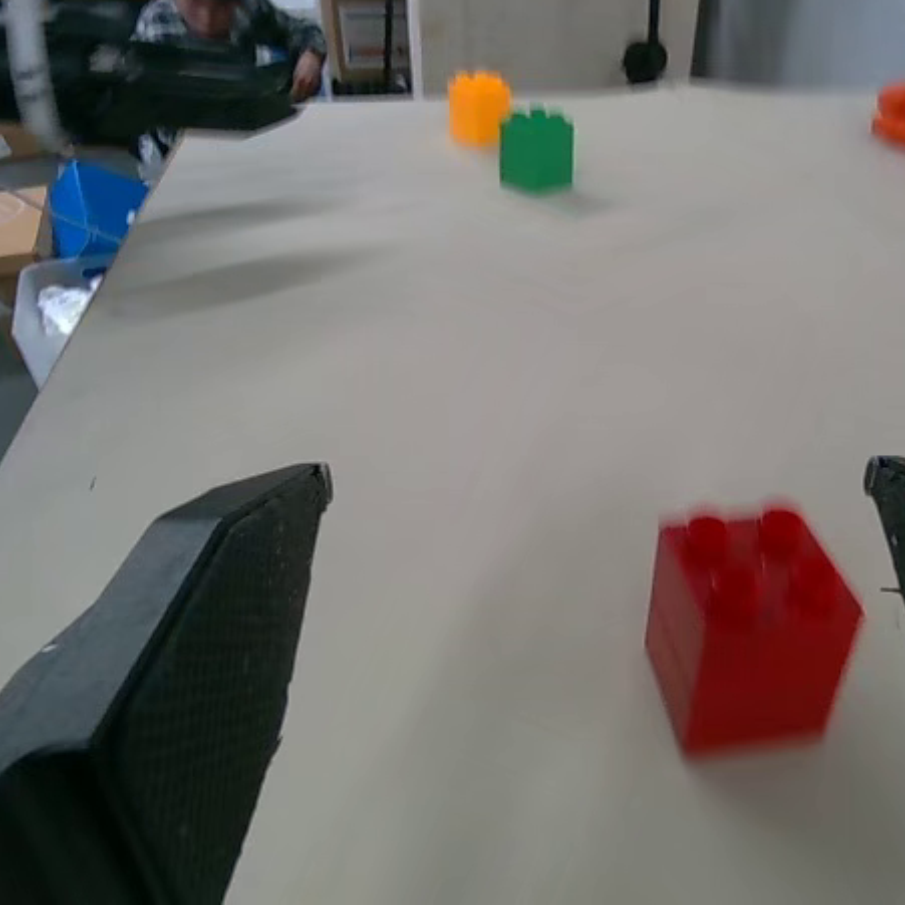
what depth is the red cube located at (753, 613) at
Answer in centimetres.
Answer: 14.2
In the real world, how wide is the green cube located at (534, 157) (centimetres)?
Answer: 4.2
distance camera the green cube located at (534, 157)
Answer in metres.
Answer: 0.452
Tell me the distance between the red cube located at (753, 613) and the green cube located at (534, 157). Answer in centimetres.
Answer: 36.4
